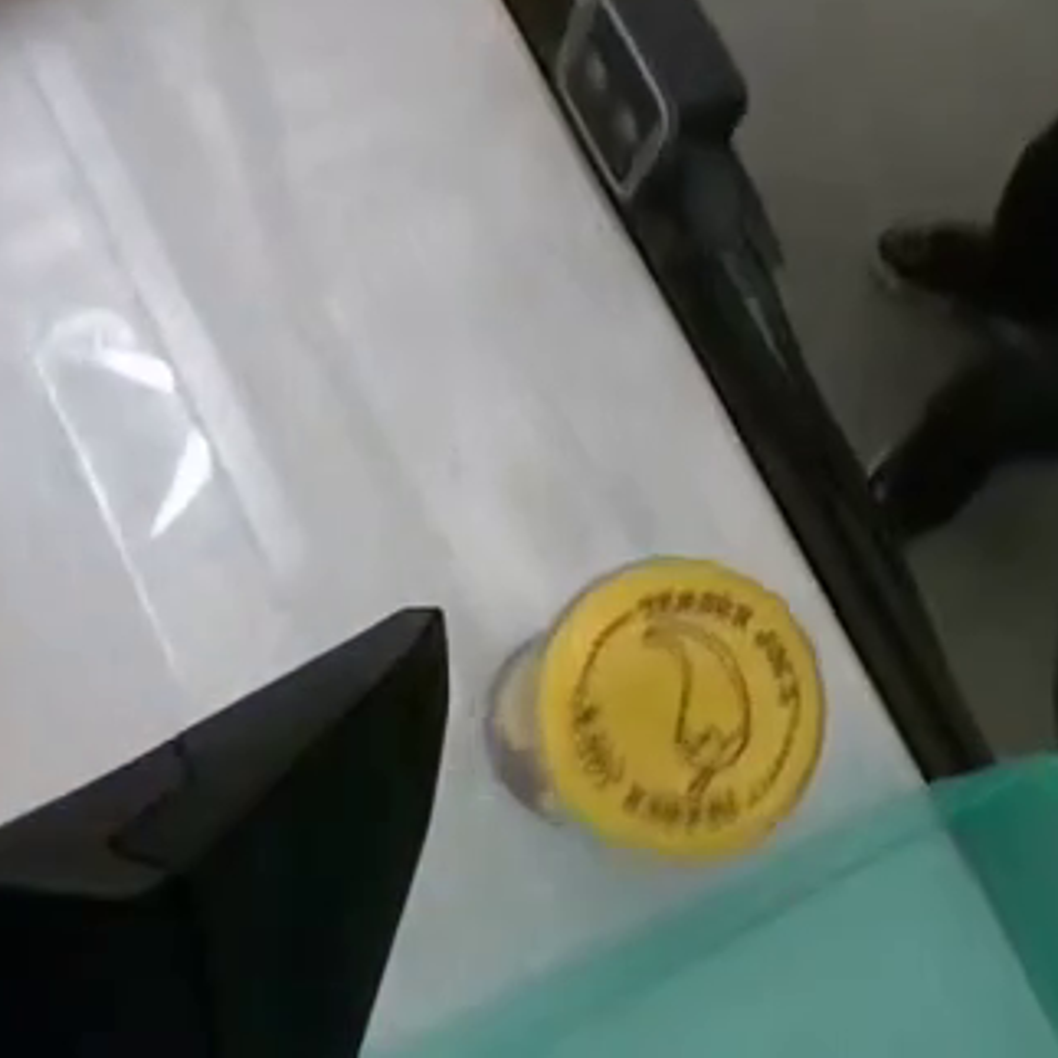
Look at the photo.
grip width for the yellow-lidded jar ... 49 mm
